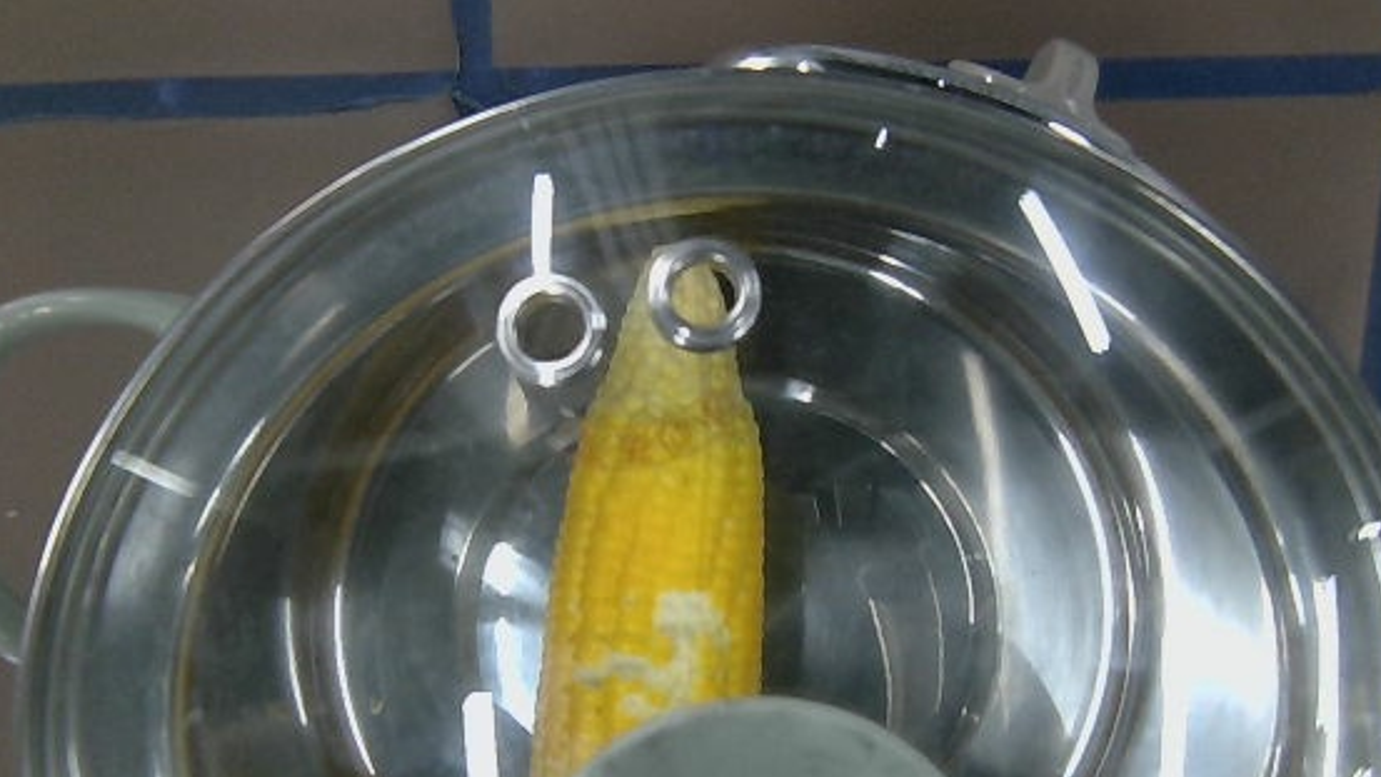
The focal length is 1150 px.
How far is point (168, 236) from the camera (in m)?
0.302
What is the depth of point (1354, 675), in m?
0.200
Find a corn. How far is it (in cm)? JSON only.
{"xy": [655, 605], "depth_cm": 23.3}
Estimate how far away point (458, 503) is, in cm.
27.3
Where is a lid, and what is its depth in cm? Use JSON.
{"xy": [1100, 538], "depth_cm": 26.6}
